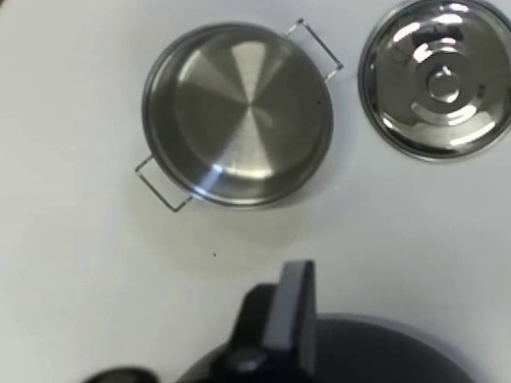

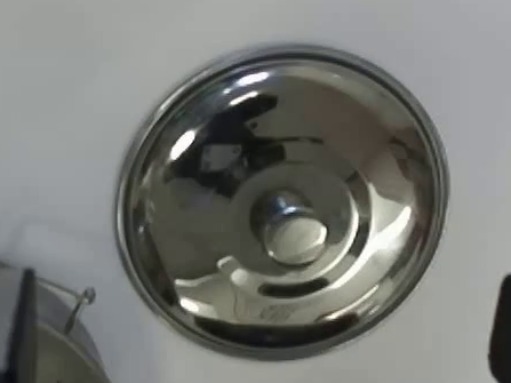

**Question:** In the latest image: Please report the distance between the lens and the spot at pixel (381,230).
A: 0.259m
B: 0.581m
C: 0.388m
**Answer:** A: 0.259m

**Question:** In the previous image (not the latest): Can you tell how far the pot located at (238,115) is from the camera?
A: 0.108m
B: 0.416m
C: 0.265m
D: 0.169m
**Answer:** B: 0.416m

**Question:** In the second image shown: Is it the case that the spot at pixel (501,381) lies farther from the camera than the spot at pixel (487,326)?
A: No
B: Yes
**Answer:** A: No

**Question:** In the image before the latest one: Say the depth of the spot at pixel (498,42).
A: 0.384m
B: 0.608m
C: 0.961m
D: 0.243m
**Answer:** A: 0.384m

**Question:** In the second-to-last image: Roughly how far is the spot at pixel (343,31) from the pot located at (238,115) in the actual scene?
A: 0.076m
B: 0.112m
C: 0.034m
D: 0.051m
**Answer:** A: 0.076m

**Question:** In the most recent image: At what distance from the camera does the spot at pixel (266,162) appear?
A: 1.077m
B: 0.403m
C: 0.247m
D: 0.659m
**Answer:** C: 0.247m

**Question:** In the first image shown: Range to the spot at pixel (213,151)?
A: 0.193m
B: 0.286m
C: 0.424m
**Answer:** C: 0.424m

